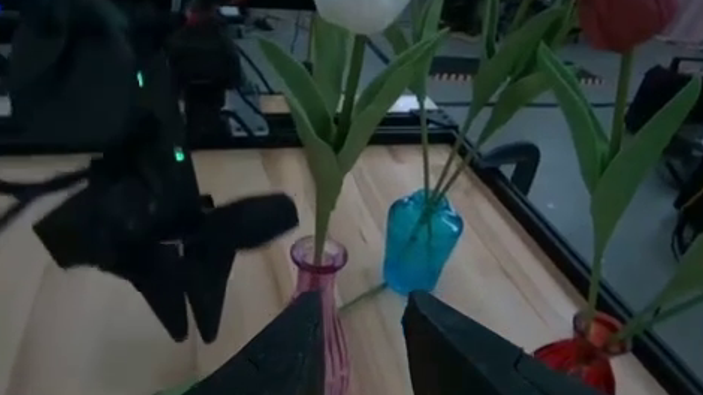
viewer distance to the surface at (603, 23) (m) = 0.196
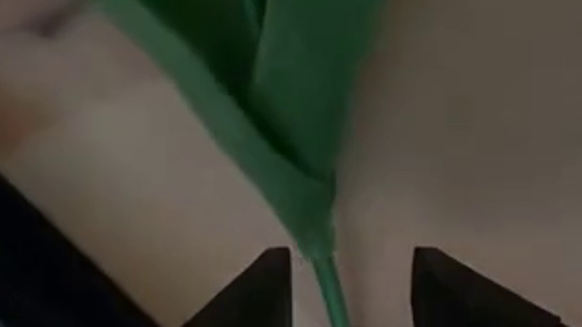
viewer distance to the surface at (33, 100) (m) = 0.126
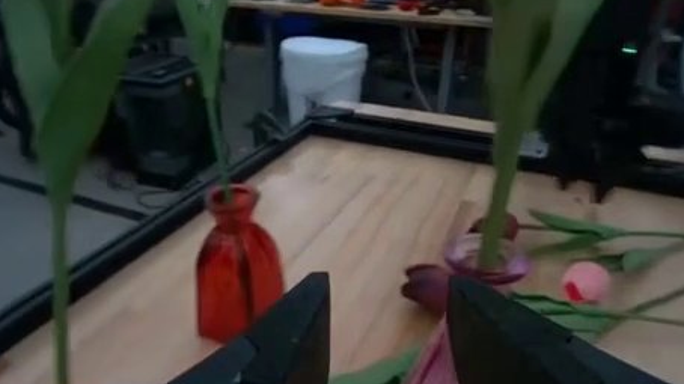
viewer distance to the surface at (101, 73) (m) = 0.167
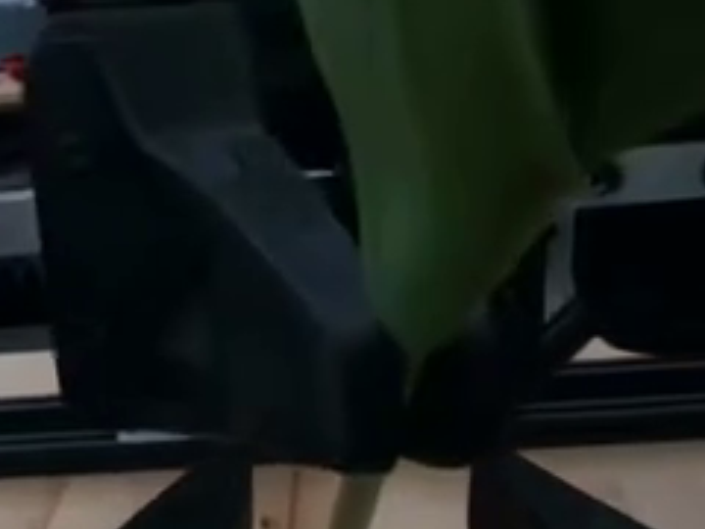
viewer distance to the surface at (638, 171) (m) = 0.166
